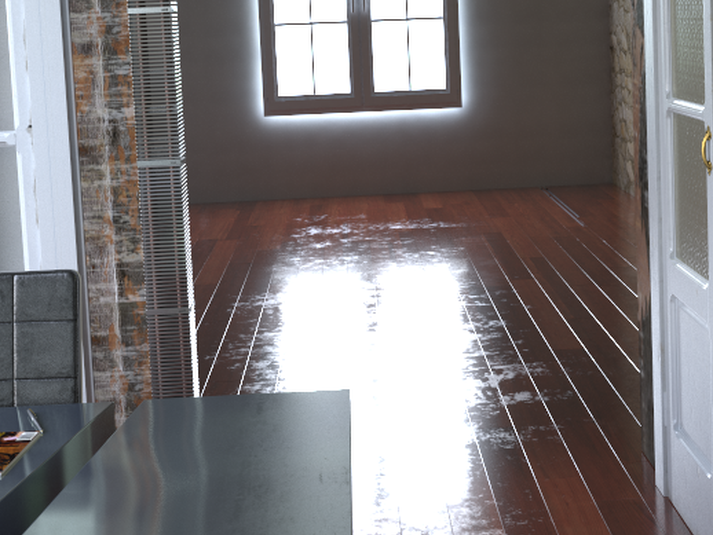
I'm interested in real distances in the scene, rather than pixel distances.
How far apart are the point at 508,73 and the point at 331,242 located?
266 centimetres

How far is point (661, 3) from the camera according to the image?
10.8 ft

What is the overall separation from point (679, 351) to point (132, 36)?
1.73m

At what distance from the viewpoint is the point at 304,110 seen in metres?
9.61

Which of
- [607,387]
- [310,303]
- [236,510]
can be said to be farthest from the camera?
[310,303]

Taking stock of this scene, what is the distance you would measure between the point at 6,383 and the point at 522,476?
177 cm

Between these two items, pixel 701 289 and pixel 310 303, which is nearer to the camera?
pixel 701 289

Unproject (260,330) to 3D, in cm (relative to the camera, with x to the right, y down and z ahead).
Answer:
(-45, 29, 580)

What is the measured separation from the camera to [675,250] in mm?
3417

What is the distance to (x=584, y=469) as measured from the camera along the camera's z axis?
3.91m

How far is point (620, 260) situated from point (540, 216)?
160 cm

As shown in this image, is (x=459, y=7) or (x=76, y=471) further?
(x=459, y=7)

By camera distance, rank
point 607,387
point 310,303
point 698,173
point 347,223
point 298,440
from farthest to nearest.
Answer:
point 347,223 > point 310,303 > point 607,387 > point 698,173 > point 298,440

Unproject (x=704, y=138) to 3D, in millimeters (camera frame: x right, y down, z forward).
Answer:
(854, -316, 2953)

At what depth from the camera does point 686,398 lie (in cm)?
341

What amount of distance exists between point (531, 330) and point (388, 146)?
14.6 feet

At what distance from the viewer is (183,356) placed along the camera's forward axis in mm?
3300

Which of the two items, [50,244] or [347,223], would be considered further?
[347,223]

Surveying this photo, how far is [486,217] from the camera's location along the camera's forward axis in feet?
28.0

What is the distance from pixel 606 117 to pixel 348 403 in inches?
301

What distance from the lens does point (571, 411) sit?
444 centimetres

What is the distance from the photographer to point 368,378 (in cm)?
496

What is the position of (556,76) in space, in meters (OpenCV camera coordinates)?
(1.62, -1.54, 9.69)
